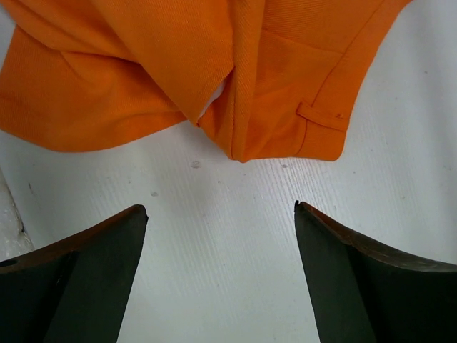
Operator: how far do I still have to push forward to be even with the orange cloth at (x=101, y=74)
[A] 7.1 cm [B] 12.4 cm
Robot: [B]
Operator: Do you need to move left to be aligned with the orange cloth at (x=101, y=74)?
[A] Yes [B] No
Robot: [A]
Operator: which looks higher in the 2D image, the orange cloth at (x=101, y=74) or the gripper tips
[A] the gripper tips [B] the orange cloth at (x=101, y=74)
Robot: [B]
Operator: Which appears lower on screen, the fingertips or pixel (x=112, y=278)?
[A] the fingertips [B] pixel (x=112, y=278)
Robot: [B]
